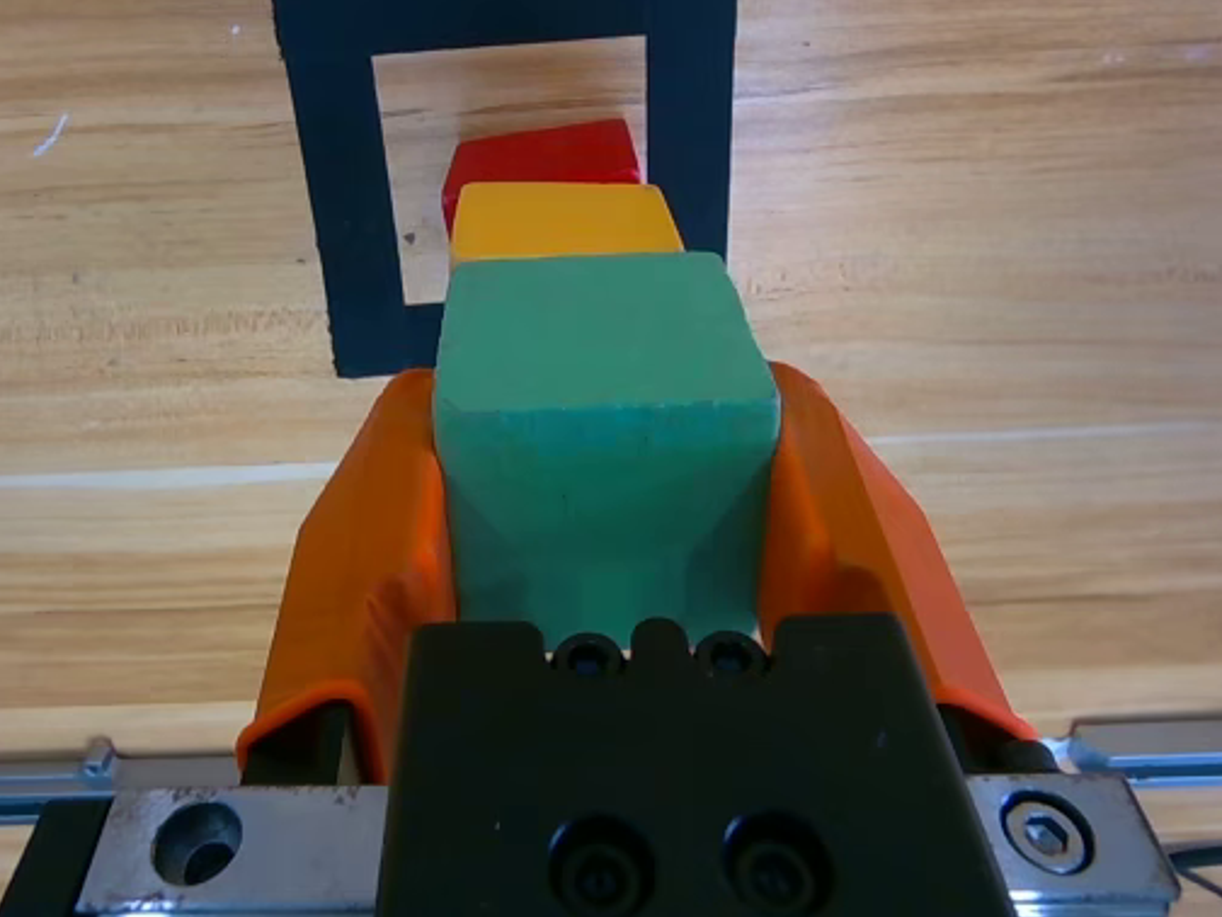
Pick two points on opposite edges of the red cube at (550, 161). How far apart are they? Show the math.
True size ≈ 4.5 cm
Opposite edges: (442, 193), (631, 139)
Size in the image = √((631 - 442)² + (193 - 139)²) = 197 px
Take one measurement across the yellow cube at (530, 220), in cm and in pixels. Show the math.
True size ≈ 3.8 cm
Opposite edges: (451, 227), (666, 209)
Size in the image = √((666 - 451)² + (227 - 209)²) = 216 px
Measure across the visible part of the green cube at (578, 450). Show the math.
True size ≈ 3.9 cm
Opposite edges: (440, 457), (775, 441)
Size in the image = √((775 - 440)² + (457 - 441)²) = 335 px
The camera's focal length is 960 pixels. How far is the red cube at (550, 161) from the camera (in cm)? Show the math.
Distance from the camera = focal length × true size / size in the image = 960 × 4.5 / 197 = 21.9 cm
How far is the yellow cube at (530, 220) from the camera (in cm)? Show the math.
Distance from the camera = focal length × true size / size in the image = 960 × 3.8 / 216 = 16.9 cm
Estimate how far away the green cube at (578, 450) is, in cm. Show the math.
Distance from the camera = focal length × true size / size in the image = 960 × 3.9 / 335 = 11.2 cm
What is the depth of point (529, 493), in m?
0.114
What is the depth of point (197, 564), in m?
0.285
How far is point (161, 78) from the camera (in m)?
0.219
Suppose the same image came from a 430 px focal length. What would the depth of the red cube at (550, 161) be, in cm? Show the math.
Distance from the camera = focal length × true size / size in the image = 430 × 4.5 / 197 = 9.8 cm
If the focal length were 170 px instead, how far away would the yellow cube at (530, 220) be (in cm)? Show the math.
Distance from the camera = focal length × true size / size in the image = 170 × 3.8 / 216 = 3.0 cm
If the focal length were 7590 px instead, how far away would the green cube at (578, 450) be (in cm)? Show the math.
Distance from the camera = focal length × true size / size in the image = 7590 × 3.9 / 335 = 88.4 cm
